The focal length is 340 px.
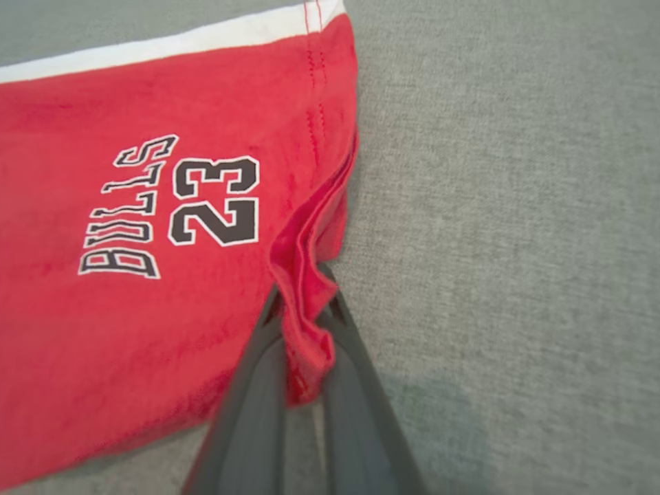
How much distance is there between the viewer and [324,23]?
0.458 ft

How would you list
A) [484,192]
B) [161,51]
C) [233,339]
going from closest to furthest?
[233,339] → [484,192] → [161,51]

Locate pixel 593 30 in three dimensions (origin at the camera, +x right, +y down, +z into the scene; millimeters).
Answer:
(112, -92, 151)

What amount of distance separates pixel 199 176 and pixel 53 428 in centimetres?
8.8

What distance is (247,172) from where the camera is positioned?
0.382 feet

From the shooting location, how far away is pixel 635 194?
0.362 ft

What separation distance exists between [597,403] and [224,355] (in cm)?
9.4

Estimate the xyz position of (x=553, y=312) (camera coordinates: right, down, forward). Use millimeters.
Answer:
(59, 17, 96)

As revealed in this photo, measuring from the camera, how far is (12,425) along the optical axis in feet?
0.278

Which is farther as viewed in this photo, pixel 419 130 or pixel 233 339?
pixel 419 130

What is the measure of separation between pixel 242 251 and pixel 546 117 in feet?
0.380

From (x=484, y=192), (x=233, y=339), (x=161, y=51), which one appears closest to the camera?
(x=233, y=339)

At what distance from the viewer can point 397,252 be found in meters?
0.105

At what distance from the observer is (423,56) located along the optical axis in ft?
0.484

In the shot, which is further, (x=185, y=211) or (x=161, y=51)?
(x=161, y=51)

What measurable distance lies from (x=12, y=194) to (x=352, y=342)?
141 mm

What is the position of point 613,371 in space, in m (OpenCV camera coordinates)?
(0.070, 0.031, 0.090)

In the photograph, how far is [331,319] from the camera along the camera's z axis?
0.081 m

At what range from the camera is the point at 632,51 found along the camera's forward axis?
0.142 metres

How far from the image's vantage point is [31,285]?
10.0 cm

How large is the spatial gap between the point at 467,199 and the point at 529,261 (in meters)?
0.025

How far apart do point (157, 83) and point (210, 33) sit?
0.034m
